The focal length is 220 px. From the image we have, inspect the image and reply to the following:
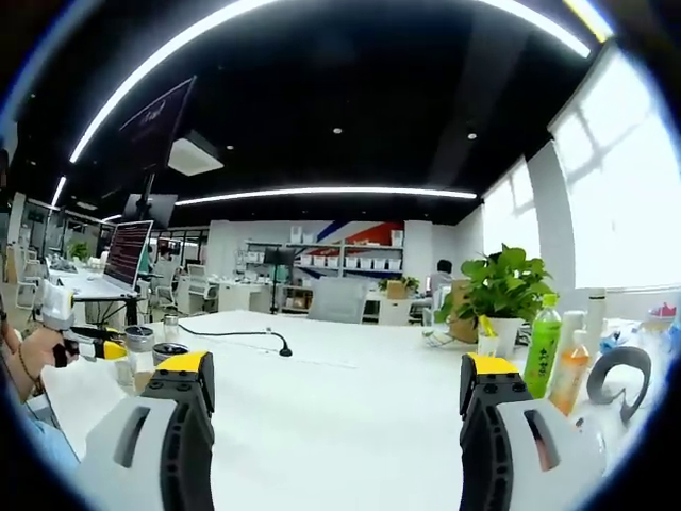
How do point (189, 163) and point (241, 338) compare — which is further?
point (189, 163)

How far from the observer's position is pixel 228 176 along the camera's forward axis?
349.7cm

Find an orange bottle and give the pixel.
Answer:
(572, 367)

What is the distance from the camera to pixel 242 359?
49.9 centimetres

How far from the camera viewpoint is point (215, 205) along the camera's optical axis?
194.76 inches

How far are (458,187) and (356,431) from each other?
13.919 feet

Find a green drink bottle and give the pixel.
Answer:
(543,346)

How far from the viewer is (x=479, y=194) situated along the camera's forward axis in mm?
3692

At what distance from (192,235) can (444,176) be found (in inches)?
232.58

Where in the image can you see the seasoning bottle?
[168, 355]

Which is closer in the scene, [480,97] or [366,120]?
[480,97]

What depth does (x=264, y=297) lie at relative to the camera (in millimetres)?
4235

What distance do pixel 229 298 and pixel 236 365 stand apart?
328.0cm

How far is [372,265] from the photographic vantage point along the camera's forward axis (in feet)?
17.062

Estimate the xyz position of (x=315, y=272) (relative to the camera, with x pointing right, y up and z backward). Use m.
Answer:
(-0.573, -0.422, -5.472)

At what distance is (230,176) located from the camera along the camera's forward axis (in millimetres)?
3524

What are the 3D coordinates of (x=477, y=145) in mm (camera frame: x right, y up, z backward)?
(1842, 1458, -2317)

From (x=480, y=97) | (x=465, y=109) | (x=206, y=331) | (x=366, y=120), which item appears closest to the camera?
(x=206, y=331)

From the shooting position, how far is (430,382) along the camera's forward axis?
0.420m

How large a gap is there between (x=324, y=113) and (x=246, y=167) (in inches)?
70.47

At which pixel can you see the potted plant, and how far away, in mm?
(502, 293), 517 mm
